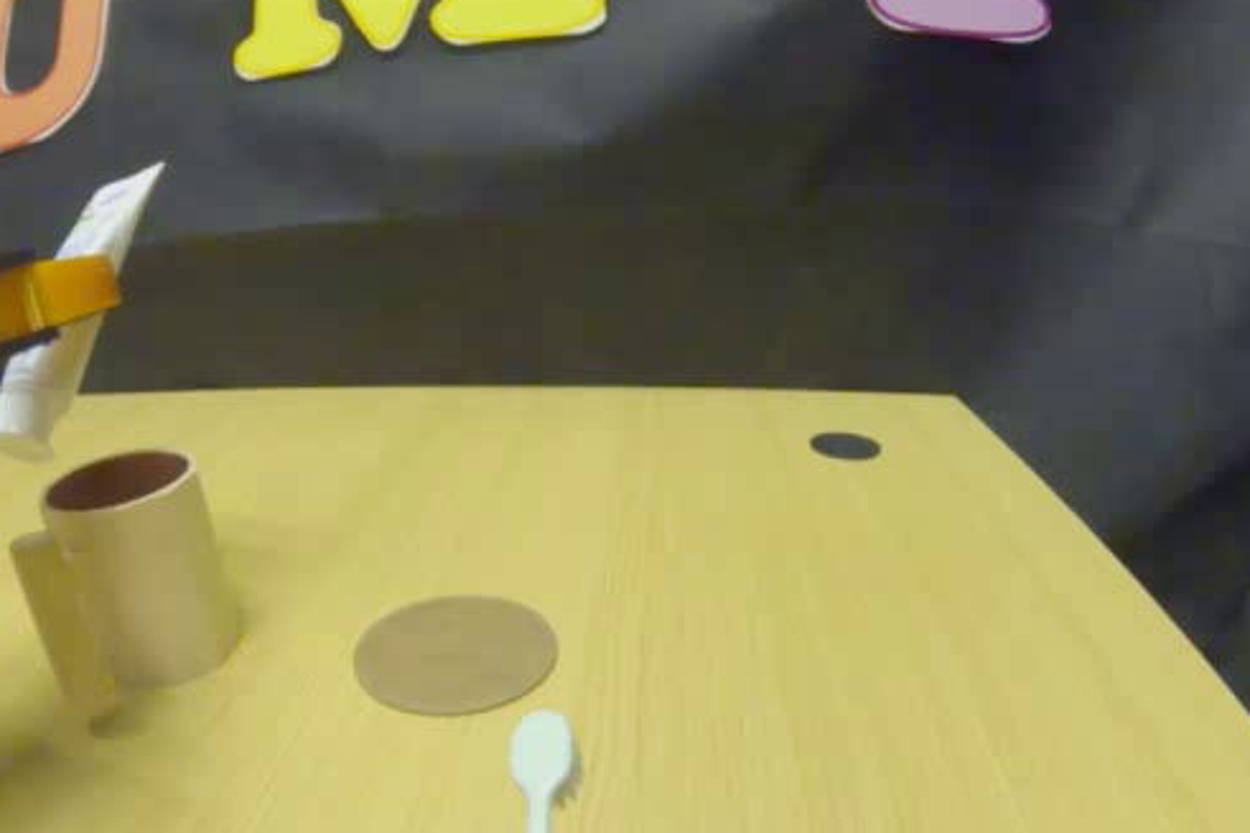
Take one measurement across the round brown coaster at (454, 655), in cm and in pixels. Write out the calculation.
Actual span ~ 9.6 cm
Edges: (355, 655), (556, 655)
Span in pixels = 556 - 355 = 201 px
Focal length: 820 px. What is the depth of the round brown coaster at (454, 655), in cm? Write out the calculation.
Distance from the camera = focal length * actual span / span in pixels = 820 * 9.6 / 201 = 39.2 cm
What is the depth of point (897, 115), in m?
0.54
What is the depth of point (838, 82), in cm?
54.5
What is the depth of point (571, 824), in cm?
27.6
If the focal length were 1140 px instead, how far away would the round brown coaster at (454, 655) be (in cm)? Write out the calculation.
Distance from the camera = focal length * actual span / span in pixels = 1140 * 9.6 / 201 = 54.4 cm
